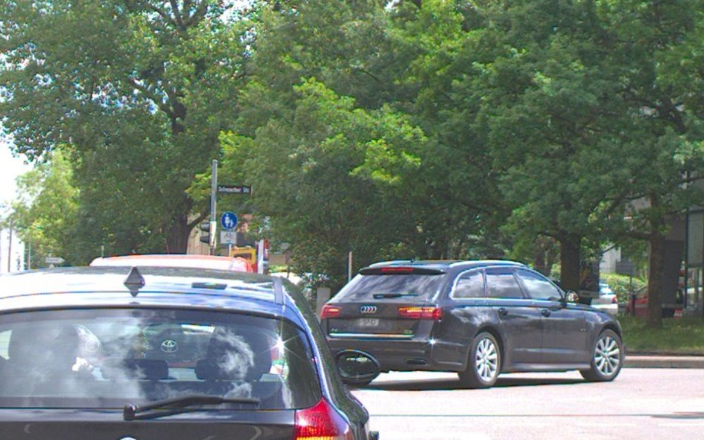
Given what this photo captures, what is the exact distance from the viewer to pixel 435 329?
28.8 metres

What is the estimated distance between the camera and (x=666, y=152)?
5192 cm

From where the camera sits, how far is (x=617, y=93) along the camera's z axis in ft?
170

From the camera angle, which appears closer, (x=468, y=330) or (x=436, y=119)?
(x=468, y=330)

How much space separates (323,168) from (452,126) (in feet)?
19.9

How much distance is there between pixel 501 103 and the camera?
58.6 m

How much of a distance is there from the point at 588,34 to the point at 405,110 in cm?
875

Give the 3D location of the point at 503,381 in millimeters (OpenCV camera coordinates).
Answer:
(1669, 1769, 29074)

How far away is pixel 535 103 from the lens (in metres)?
57.5

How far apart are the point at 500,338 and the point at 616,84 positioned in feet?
77.2

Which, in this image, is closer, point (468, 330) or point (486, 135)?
point (468, 330)

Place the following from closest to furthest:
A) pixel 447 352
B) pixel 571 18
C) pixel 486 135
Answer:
pixel 447 352, pixel 571 18, pixel 486 135

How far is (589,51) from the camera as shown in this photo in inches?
2050

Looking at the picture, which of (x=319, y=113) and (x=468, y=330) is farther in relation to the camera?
(x=319, y=113)

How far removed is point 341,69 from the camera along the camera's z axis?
68358 millimetres

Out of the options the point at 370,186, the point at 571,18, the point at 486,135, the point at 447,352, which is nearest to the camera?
the point at 447,352

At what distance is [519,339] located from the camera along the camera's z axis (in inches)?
1163

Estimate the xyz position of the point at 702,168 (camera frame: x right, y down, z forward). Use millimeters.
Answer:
(6618, -967, 50002)

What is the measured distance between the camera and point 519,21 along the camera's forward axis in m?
60.6

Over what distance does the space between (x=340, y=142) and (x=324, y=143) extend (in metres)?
2.61

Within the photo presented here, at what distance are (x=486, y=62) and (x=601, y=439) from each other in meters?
40.1

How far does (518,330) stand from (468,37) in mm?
32533

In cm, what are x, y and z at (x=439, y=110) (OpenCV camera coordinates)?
(213, -265, 6445)
